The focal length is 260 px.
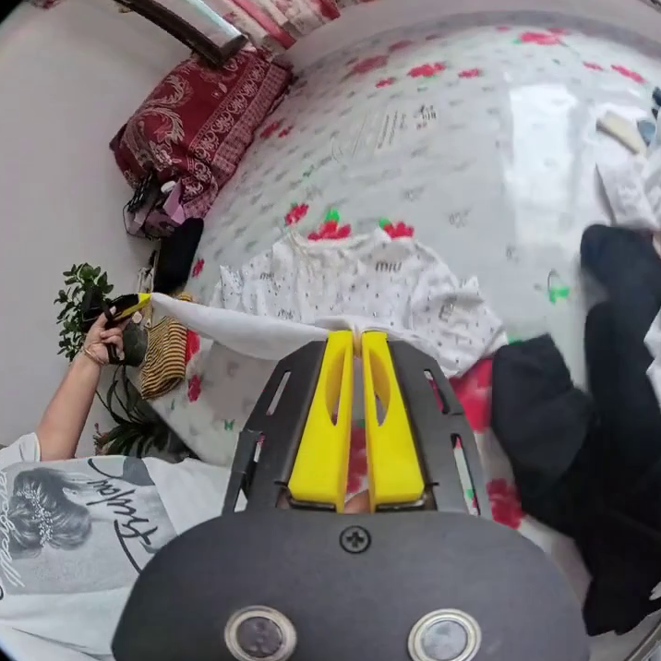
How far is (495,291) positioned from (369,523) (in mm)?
359

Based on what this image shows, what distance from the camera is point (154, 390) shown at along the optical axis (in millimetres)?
737

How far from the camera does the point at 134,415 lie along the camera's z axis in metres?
1.09

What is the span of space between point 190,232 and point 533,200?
3.431 feet

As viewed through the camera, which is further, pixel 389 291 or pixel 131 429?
pixel 131 429

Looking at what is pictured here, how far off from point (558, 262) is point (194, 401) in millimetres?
818

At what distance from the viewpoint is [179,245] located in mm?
867

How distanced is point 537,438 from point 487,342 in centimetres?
12.9

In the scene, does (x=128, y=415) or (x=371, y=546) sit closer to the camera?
(x=371, y=546)

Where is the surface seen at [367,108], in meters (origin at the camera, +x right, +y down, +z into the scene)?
(0.101, -0.668, 0.611)

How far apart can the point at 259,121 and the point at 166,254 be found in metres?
0.78

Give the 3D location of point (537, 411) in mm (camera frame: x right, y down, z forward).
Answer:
(228, 88, 221)

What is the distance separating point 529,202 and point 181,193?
1175mm

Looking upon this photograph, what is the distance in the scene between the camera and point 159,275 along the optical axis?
2.974 feet

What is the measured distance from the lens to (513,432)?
22.1 centimetres

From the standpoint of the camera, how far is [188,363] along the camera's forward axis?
69.2cm

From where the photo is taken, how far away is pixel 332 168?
0.59 m

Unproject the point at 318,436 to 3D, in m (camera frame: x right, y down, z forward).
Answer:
(-0.004, 0.031, 0.072)

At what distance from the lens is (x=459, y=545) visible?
0.124 ft

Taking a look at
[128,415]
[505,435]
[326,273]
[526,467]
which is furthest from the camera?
[128,415]

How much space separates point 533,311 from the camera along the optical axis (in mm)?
276

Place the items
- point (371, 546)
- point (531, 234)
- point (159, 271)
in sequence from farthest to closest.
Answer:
point (159, 271) → point (531, 234) → point (371, 546)

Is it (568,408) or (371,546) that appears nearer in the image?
(371,546)
